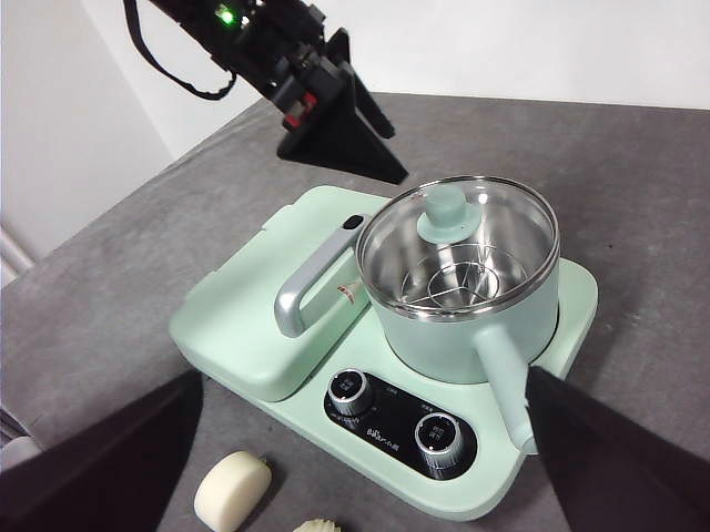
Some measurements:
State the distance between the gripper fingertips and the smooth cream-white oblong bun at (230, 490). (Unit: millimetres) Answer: about 339 mm
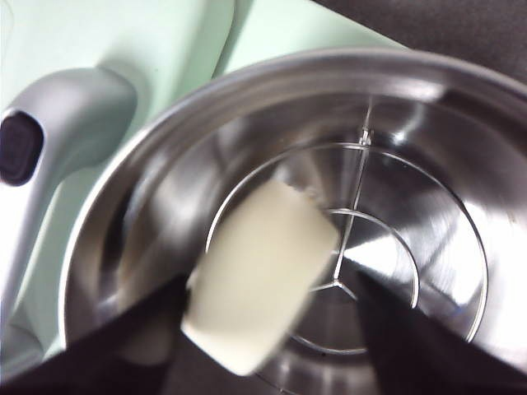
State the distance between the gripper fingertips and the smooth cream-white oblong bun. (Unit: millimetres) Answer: about 21 mm
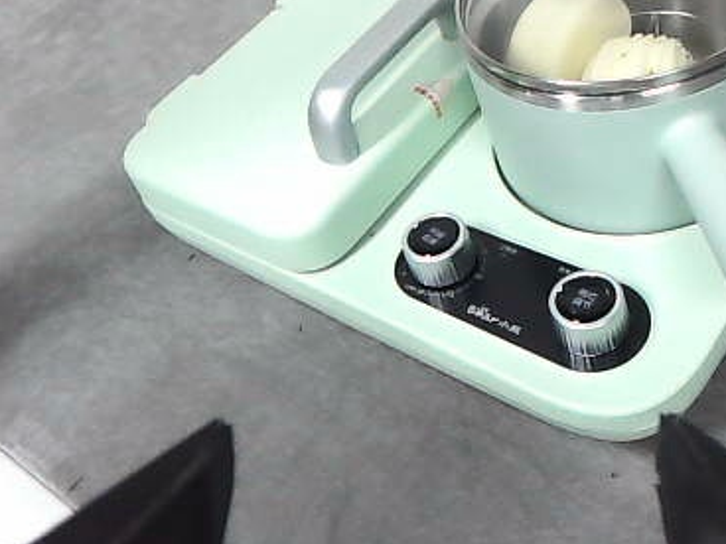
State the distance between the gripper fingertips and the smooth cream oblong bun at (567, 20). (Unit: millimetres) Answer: about 340 mm
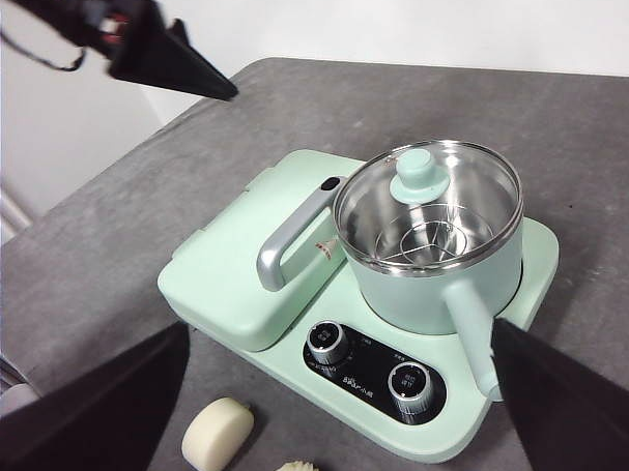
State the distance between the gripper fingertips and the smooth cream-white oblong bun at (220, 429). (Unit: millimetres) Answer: about 339 mm
